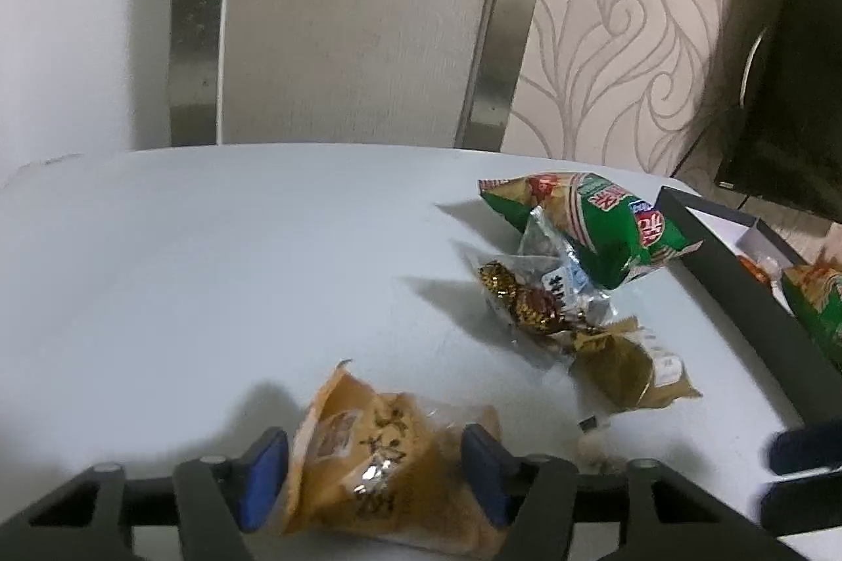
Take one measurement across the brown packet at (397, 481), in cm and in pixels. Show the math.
Physical size ≈ 4.5 cm
Endpoints: (390, 540), (409, 394)
Size in the image = sqrt((409 - 390)^2 + (540 - 394)^2) = 147 px
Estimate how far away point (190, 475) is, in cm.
9.3
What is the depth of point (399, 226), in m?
0.317
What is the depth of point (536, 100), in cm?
56.9
